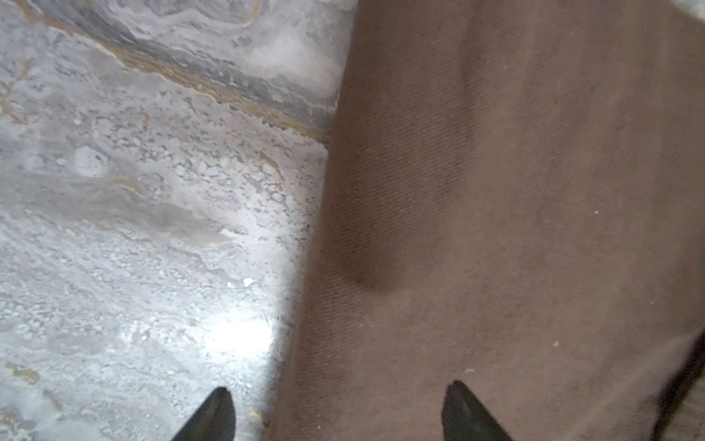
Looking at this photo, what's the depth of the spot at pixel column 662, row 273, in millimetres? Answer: 163 mm
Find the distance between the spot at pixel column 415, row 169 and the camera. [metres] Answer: 0.116 m
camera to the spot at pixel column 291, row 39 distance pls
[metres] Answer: 0.124 m
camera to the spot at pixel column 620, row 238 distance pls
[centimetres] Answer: 14.7 cm
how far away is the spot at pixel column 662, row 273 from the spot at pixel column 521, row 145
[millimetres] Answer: 102 mm
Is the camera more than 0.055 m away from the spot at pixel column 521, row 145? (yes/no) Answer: yes
